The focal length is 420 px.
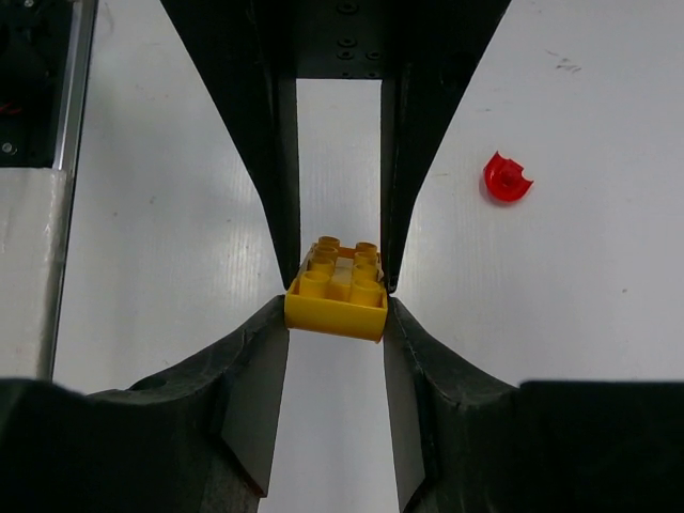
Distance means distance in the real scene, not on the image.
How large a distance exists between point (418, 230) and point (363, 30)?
30.6 centimetres

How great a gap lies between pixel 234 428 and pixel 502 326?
360 mm

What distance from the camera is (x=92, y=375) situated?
1.299 ft

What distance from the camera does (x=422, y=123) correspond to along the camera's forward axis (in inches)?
4.29

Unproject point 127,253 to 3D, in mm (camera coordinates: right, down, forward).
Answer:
(-223, -1, 418)

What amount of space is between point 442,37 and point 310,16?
4.1cm

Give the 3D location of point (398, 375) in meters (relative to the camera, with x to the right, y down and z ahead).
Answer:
(0.011, 0.028, 0.097)

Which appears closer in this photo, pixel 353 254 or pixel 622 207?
pixel 353 254

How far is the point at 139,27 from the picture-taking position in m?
0.470

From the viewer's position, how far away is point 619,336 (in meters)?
0.392

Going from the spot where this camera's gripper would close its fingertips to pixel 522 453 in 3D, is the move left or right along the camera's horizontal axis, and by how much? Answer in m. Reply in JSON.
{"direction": "right", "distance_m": 0.020}

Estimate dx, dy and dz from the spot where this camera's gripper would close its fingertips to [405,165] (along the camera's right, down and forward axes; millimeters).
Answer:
(21, -43, -32)

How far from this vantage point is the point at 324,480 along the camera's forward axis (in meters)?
0.374

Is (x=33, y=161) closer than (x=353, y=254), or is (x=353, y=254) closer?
(x=353, y=254)

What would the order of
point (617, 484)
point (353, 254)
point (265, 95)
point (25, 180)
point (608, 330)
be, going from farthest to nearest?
1. point (25, 180)
2. point (608, 330)
3. point (353, 254)
4. point (265, 95)
5. point (617, 484)

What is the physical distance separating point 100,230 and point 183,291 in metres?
0.110

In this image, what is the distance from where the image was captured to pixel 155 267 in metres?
0.415

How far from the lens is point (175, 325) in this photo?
1.323ft

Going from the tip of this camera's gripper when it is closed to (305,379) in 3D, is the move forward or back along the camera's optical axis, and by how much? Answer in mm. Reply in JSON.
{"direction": "forward", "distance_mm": 242}

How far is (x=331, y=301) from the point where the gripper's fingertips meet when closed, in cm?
1.9

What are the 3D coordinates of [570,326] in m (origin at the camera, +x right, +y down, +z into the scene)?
(0.208, 0.068, 0.395)

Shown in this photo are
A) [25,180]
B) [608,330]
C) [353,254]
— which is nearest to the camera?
[353,254]

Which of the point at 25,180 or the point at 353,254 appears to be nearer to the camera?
the point at 353,254

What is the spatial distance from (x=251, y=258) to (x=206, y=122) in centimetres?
15.7

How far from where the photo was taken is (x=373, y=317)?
13.1cm

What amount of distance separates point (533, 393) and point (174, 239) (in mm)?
432

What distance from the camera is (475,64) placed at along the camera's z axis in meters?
0.097
